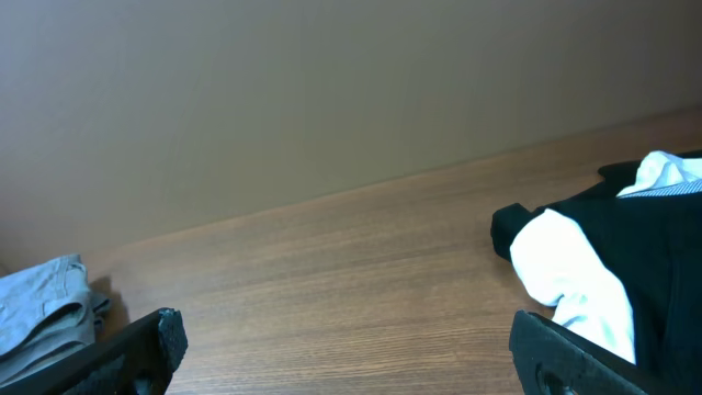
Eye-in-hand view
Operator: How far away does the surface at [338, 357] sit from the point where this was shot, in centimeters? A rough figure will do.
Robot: 32 cm
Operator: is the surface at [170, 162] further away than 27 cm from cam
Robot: Yes
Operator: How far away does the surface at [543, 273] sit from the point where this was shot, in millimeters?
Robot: 301 mm
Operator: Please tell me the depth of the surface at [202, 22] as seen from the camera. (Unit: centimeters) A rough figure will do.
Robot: 53 cm
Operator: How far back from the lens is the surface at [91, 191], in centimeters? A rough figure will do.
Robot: 72 cm
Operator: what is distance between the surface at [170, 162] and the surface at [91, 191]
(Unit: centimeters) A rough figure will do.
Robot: 20 cm
